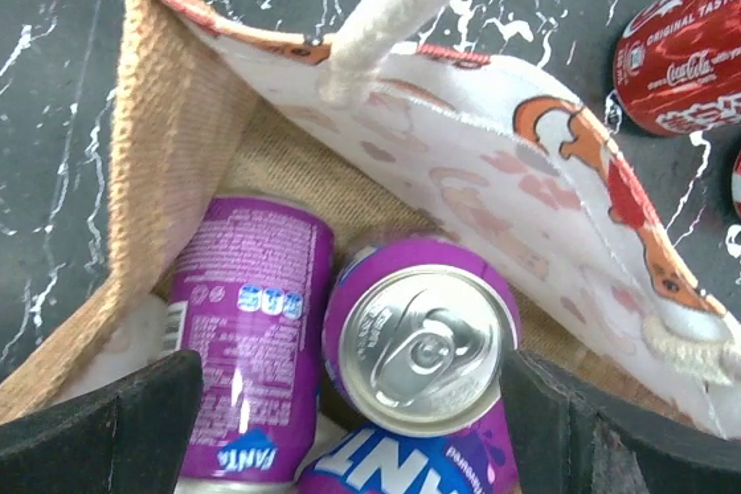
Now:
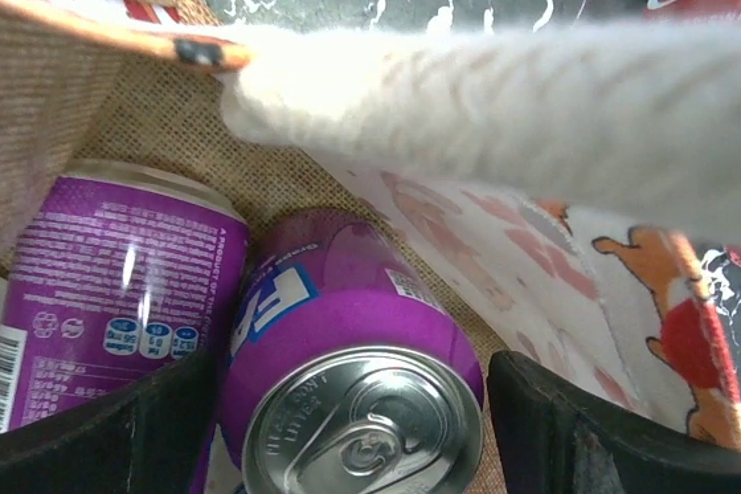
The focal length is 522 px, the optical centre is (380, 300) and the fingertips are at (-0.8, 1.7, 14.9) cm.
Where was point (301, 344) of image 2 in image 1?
[371, 274]
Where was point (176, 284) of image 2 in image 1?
[284, 261]
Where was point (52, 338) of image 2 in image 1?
[203, 303]
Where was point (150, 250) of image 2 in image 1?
[265, 238]
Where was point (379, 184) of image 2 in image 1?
[429, 185]
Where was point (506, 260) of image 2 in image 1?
[529, 218]
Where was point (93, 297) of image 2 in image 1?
[229, 272]
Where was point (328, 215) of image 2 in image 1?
[397, 227]
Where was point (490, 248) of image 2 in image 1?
[517, 212]
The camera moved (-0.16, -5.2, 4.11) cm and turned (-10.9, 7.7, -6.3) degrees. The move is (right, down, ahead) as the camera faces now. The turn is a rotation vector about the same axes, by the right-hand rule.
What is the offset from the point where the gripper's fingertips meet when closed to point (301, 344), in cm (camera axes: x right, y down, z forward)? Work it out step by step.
In image 1: (371, 274)
Lens distortion: small
Without the rotation = (371, 274) rotated by (10.9, -7.7, 6.3) degrees = (308, 167)
Parallax in y = 167 - 344 = -177 px
Pixels from centre = 167 - 300 = -133 px
Depth = (focal length * move down - pixels from centre * move ahead) / parallax = (522 * (-5.2) - (-133) * 4.11) / (-177) = (-2714.4 - (-546.63)) / (-177) = -2167.77 / (-177) = 12.2 cm
Right of the camera = (x - centre x) * depth / focal length = (301 - 380) * 12.2 / 522 = -1.8 cm
Down from the camera = (y - centre y) * depth / focal length = (344 - 300) * 12.2 / 522 = 1.0 cm
Offset = (right, down, depth) - fingertips = (-1.8, 1.0, 12.2) - (-0.8, 1.7, 14.9) = (-1.0, -0.7, -2.7) cm
Between the fingers? no
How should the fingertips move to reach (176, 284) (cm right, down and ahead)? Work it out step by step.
In image 1: (284, 261)
Lens distortion: small
Without the rotation = (284, 261) rotated by (10.9, -7.7, 6.3) degrees = (215, 140)
Parallax in y = 140 - 284 = -144 px
Pixels from centre = 140 - 300 = -160 px
Depth = (focal length * move down - pixels from centre * move ahead) / parallax = (522 * (-5.2) - (-160) * 4.11) / (-144) = (-2714.4 - (-657.6)) / (-144) = -2056.8 / (-144) = 14.3 cm
Right of the camera = (x - centre x) * depth / focal length = (176 - 380) * 14.3 / 522 = -5.6 cm
Down from the camera = (y - centre y) * depth / focal length = (284 - 300) * 14.3 / 522 = -0.4 cm
Offset = (right, down, depth) - fingertips = (-5.6, -0.4, 14.3) - (-0.8, 1.7, 14.9) = (-4.8, -2.1, -0.6) cm
Between the fingers? maybe
